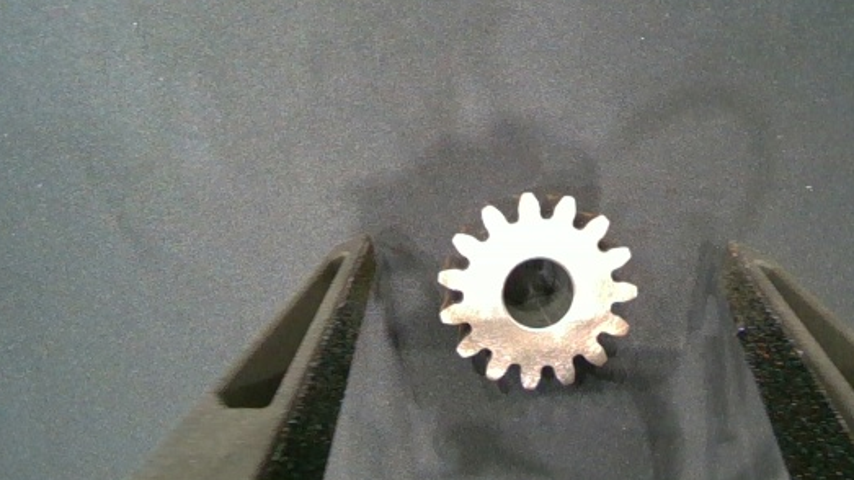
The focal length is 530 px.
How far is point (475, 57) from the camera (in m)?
0.127
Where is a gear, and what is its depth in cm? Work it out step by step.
Location: (533, 248)
Endpoints: (532, 194), (541, 374)
Apparent span = √((541 − 532)² + (374 − 194)²) = 180 px
Actual span ≈ 3.9 cm
Depth = focal length × actual span ÷ apparent span = 530 × 3.9 ÷ 180 = 11.5 cm
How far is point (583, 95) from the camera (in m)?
0.130
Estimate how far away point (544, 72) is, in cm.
12.9
